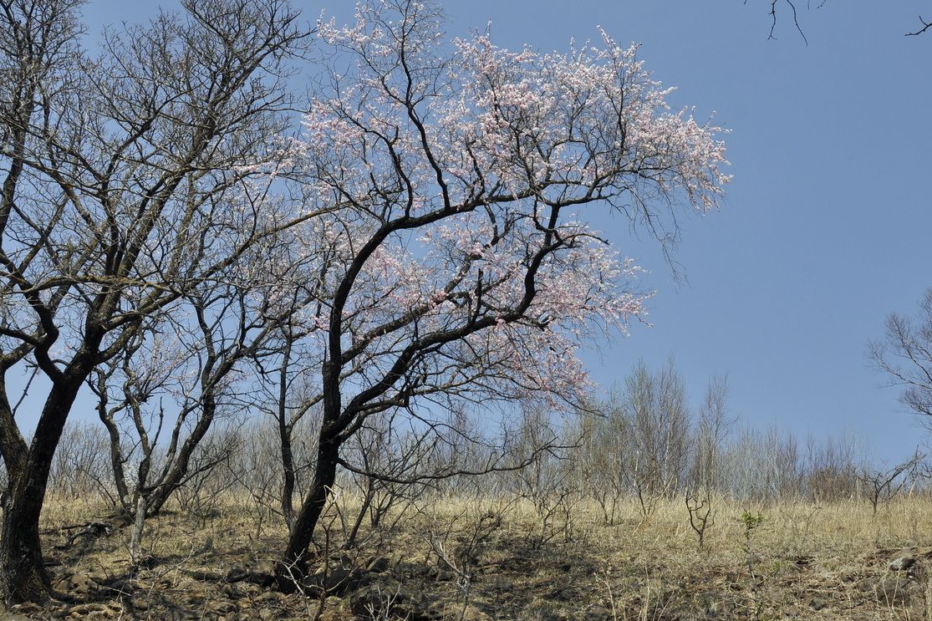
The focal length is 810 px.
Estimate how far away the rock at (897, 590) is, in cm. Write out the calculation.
Opposite edges: (874, 588), (920, 588)
Actual size ≈ 39.7 cm
Size in the image = 920 − 874 = 46 px
Depth = focal length × actual size ÷ size in the image = 810 × 39.7 ÷ 46 = 699.1 cm
